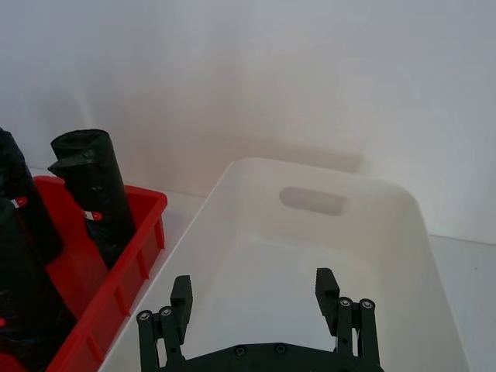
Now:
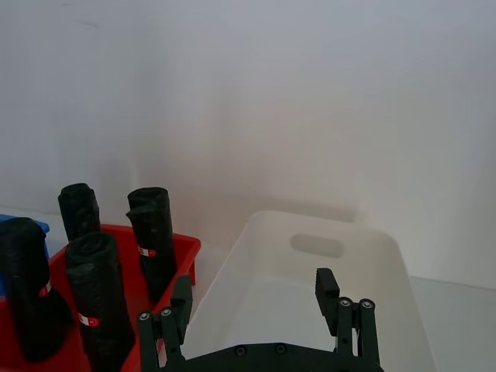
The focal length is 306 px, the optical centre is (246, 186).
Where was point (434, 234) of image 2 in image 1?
[460, 186]
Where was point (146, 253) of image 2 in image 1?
[90, 217]
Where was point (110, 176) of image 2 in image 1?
[58, 114]
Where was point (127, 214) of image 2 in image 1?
[51, 168]
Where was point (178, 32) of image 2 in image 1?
out of view
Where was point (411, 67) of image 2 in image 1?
out of view
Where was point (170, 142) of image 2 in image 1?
[125, 68]
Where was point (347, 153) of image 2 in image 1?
[358, 80]
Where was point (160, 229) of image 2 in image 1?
[104, 185]
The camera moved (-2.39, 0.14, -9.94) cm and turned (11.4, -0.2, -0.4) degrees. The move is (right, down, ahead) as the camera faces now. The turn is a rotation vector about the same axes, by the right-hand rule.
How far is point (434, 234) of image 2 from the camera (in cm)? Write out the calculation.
Match in image 1: (460, 186)
Lens distortion: small
With the camera's turn undone = (460, 186) rotated by (-11.4, 0.2, 0.4) degrees = (466, 249)
Disparity in x = 466 - 434 = 32 px
Pixels from centre = 466 - 246 = 220 px
Depth = (focal length * move right - pixels from centre * move ahead) / disparity = (306 * (-2.39) - 220 * (-9.94)) / 32 = (-731.34 - (-2186.8)) / 32 = 1455.46 / 32 = 45.5 cm
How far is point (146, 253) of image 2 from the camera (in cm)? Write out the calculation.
Match in image 1: (90, 217)
Lens distortion: small
With the camera's turn undone = (90, 217) rotated by (-11.4, 0.2, 0.4) degrees = (85, 279)
Disparity in x = 85 - 146 = -61 px
Pixels from centre = 85 - 246 = -161 px
Depth = (focal length * move right - pixels from centre * move ahead) / disparity = (306 * (-2.39) - (-161) * (-9.94)) / (-61) = (-731.34 - 1600.34) / (-61) = -2331.68 / (-61) = 38.2 cm
